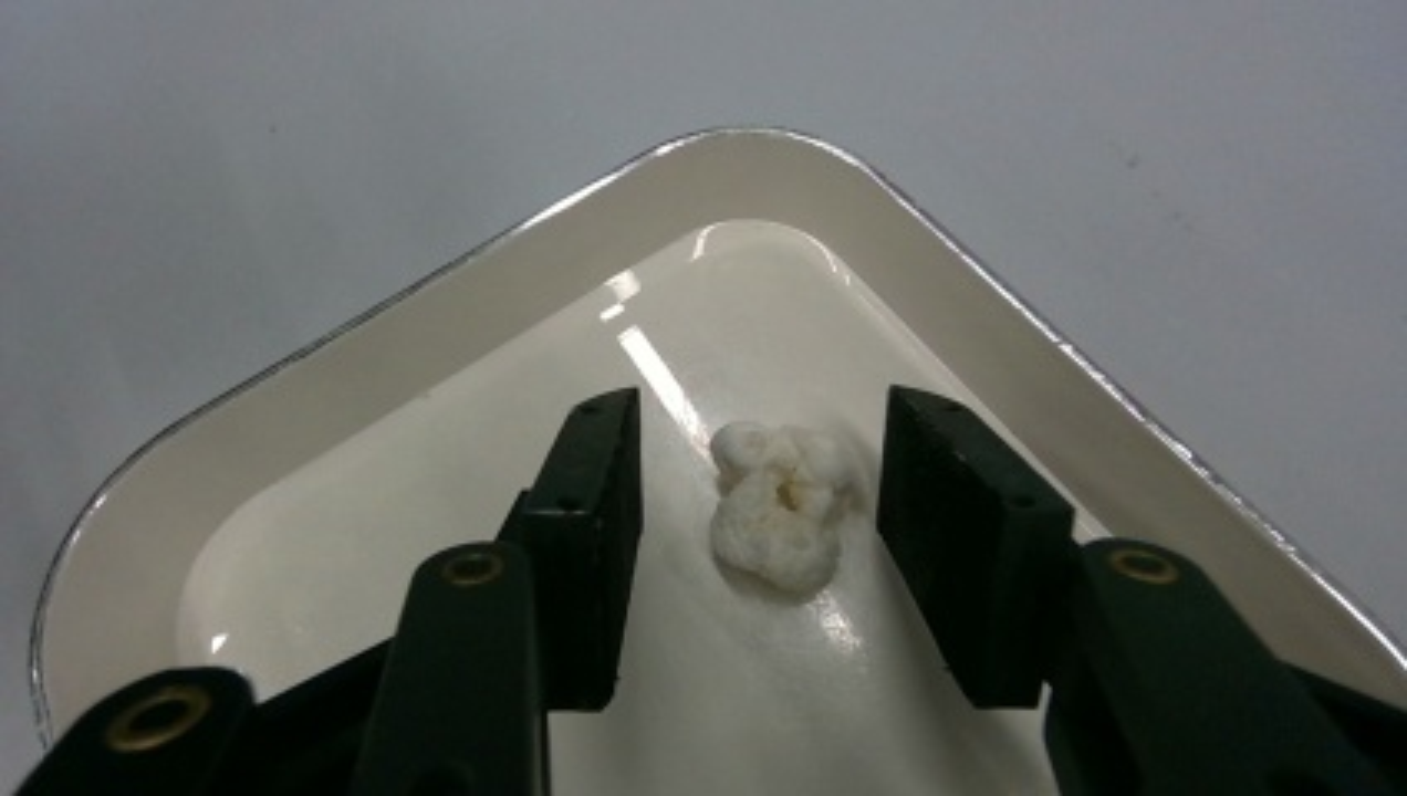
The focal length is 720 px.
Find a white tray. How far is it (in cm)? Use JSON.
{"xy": [741, 280], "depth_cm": 13.9}
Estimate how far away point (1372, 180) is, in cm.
13.6
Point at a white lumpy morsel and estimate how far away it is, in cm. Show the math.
Location: (784, 465)
Opposite edges: (766, 579), (783, 430)
Span in pixels = √((783 - 766)² + (579 - 430)²) = 150 px
True span ≈ 2.2 cm
Depth = focal length × true span / span in pixels = 720 × 2.2 / 150 = 10.6 cm
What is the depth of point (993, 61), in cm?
16.1
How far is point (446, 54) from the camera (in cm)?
18.3
